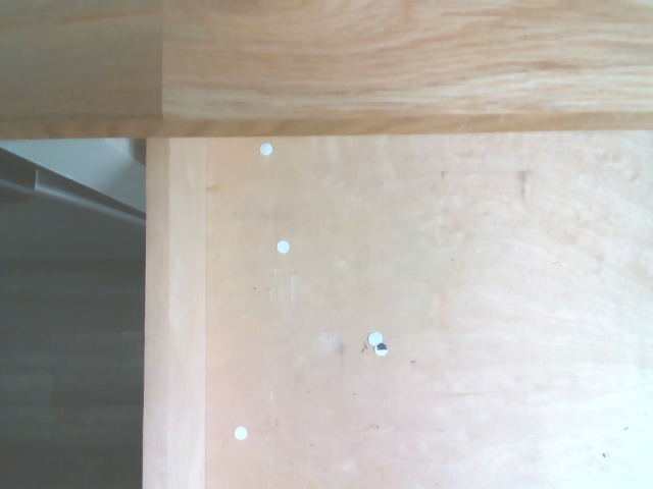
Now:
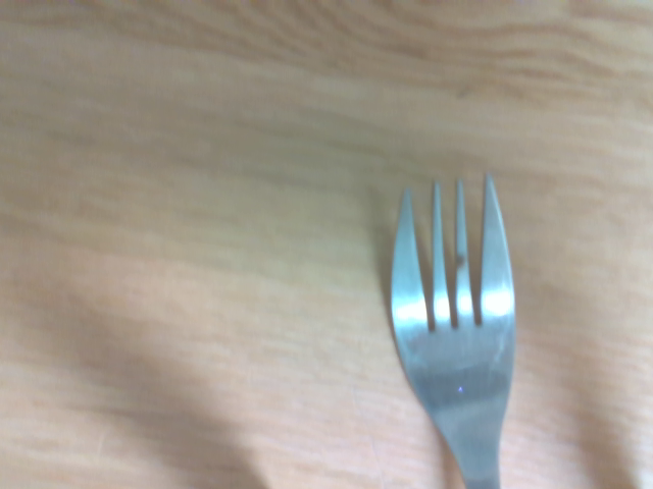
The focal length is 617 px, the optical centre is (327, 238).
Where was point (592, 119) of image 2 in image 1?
out of view
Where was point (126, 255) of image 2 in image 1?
out of view
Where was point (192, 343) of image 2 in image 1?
out of view
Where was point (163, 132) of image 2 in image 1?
out of view
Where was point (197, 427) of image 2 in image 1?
out of view
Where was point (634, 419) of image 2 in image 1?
out of view
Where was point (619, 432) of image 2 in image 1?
out of view
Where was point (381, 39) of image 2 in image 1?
out of view
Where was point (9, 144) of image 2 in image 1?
out of view
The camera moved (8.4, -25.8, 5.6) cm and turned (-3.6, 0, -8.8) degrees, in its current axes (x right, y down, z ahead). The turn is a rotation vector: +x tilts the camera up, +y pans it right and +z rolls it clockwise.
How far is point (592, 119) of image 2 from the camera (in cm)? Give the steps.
Match in image 1: out of view, so can't triangulate
Estimated depth ≈ 14.5 cm
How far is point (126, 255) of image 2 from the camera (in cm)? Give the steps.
Match in image 1: out of view, so can't triangulate
Estimated depth ≈ 14.8 cm
